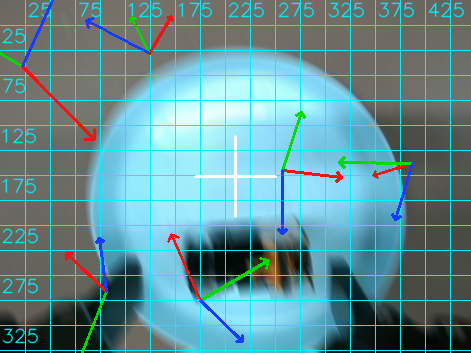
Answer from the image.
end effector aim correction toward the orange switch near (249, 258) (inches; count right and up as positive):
+0.3, +0.3
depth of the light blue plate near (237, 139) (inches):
7.7
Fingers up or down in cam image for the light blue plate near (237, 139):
up
